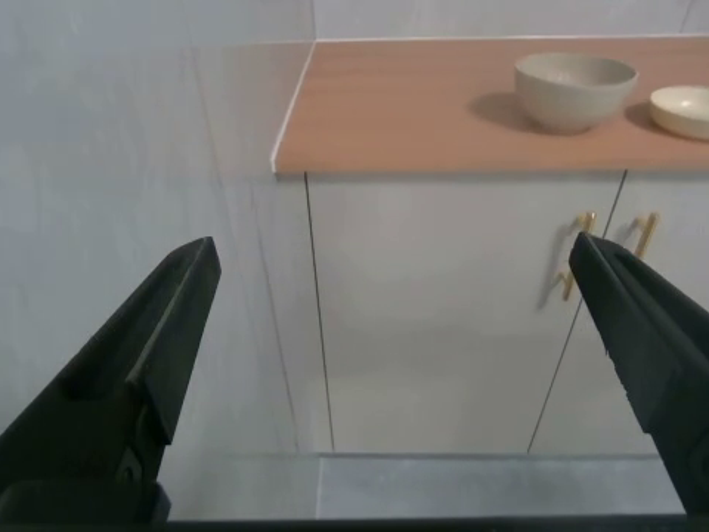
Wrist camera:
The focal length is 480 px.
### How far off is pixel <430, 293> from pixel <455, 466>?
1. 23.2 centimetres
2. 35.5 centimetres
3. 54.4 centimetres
3. 54.4 centimetres

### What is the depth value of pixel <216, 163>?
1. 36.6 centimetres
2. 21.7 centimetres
1. 36.6 centimetres

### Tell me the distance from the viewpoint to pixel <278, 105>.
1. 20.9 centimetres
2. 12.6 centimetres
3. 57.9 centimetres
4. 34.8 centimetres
3. 57.9 centimetres

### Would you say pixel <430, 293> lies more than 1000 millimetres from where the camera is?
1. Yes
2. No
2. No

